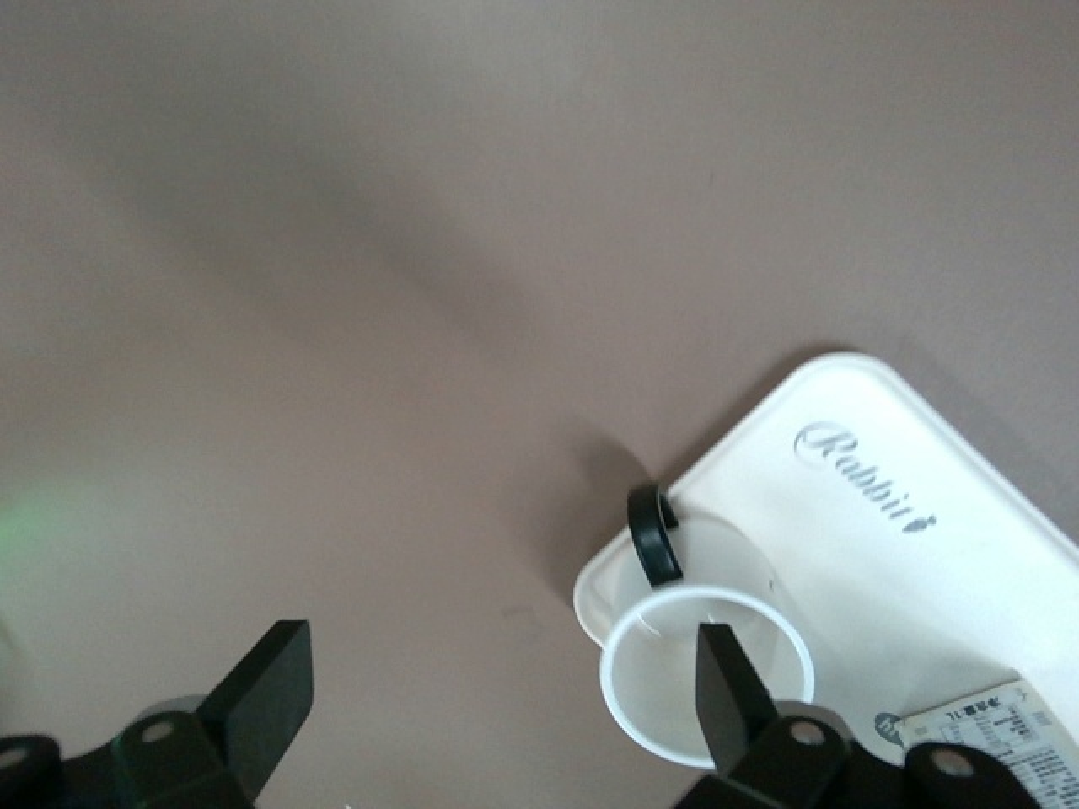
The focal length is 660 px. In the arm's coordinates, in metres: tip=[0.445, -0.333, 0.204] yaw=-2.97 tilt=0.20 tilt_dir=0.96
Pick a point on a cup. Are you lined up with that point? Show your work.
Cup: pixel (702, 573)
Spot straight below the gripper: (580, 436)
Gap right in the picture ≈ 0.063 m
Gap up in the picture ≈ -0.045 m
Picture right, in the arm's axes = (cos(yaw), sin(yaw)) = (cos(-2.97), sin(-2.97)) = (-0.985, -0.171)
Picture up, in the arm's axes = (-sin(yaw), cos(yaw)) = (0.171, -0.985)
Move = gap right · picture right + gap up · picture up = 0.063 · (-0.985, -0.171) + (-0.045) · (0.171, -0.985) = (-0.070, 0.034) m
New position = tip + move = (0.445, -0.333) + (-0.070, 0.034) = (0.375, -0.299) m
Distance to move = √((-0.070)² + 0.034²) = 0.078 m
Lined up (within 0.02 m)? 0.078 ≥ 0.02, so no
